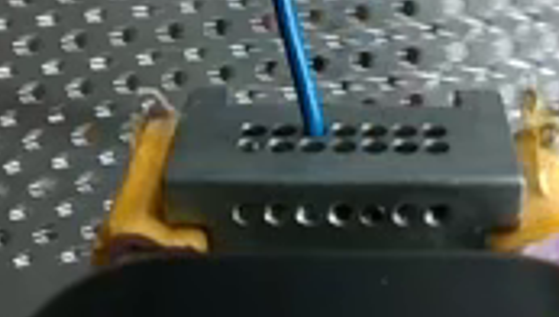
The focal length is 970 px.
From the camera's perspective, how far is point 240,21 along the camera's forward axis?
1.394 ft

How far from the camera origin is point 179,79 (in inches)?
17.08

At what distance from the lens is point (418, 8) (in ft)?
1.37

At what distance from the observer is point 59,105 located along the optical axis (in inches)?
17.17

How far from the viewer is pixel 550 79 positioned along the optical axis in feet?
1.36

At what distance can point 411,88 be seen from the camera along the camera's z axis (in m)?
0.42

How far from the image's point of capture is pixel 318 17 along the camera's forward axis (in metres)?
0.42

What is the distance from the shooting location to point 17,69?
1.430ft

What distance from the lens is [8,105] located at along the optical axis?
0.44m
